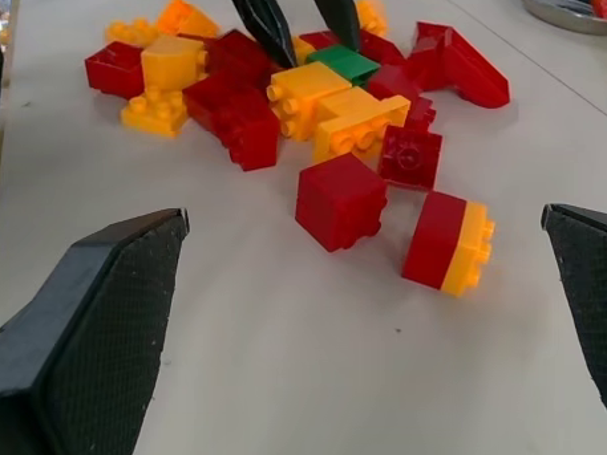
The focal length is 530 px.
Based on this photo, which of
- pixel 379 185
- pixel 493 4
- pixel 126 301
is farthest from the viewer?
pixel 493 4

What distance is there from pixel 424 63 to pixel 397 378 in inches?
9.42

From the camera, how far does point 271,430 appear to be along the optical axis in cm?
18.7

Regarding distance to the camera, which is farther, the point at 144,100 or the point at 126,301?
the point at 144,100

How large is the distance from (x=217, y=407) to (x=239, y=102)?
16.4 centimetres

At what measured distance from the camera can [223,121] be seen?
0.294 metres

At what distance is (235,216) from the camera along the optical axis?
10.48 inches

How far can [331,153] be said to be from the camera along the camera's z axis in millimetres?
290

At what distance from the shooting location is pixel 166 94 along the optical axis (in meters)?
0.318

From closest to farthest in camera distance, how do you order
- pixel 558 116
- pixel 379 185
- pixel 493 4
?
pixel 379 185 → pixel 558 116 → pixel 493 4

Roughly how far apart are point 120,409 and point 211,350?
5.35 inches

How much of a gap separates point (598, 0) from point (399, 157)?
40.5 centimetres

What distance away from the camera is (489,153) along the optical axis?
325mm

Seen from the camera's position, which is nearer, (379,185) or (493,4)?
(379,185)

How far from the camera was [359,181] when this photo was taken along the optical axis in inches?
9.53

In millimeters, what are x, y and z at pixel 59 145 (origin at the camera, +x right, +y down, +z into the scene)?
(-135, -46, 297)

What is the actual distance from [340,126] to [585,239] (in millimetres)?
207

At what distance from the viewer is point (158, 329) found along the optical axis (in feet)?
0.300

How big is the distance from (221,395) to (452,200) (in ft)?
0.425

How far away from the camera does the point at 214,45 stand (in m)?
0.328

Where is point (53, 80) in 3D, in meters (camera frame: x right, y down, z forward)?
(-0.161, -0.096, 0.345)

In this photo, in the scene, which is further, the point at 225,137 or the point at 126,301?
the point at 225,137

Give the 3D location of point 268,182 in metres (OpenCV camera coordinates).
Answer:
(-0.018, -0.025, 0.287)
